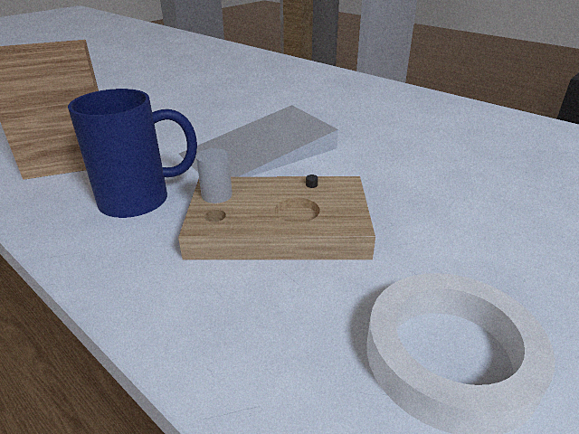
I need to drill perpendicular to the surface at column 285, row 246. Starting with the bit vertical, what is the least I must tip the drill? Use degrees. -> ~90°
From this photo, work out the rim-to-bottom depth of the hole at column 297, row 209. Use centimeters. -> ~1 cm
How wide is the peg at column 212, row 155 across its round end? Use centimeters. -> ~3 cm
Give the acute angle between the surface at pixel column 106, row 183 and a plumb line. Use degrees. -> ~0°
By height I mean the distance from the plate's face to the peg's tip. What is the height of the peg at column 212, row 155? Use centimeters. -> ~4 cm
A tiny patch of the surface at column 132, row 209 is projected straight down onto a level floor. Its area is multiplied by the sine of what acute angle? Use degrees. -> ~0°
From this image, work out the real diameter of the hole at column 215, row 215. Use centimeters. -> ~2 cm
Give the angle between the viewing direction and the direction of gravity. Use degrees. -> ~55°
